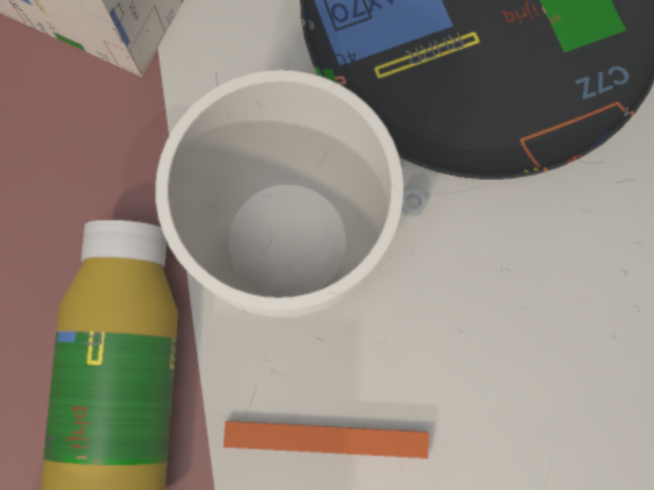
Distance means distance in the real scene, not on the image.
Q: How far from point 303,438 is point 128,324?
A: 0.078 metres
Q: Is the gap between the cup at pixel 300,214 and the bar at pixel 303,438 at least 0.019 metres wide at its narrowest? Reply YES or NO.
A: YES
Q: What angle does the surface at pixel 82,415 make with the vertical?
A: 79 degrees
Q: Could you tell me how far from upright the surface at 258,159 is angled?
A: 9 degrees
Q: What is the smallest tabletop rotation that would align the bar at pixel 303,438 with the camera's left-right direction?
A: 3 degrees
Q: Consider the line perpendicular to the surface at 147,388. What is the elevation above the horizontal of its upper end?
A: 42 degrees
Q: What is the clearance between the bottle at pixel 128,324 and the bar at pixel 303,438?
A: 0.020 metres
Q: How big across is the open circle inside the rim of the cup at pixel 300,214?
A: 0.063 metres
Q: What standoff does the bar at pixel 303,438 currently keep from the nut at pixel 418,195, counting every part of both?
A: 0.083 metres
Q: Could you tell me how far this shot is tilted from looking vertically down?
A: 11 degrees
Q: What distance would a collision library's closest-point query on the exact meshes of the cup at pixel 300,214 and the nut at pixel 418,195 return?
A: 0.021 metres
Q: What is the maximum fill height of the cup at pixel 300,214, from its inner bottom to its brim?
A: 0.082 metres
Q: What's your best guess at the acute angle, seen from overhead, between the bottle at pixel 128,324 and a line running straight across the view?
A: 88 degrees
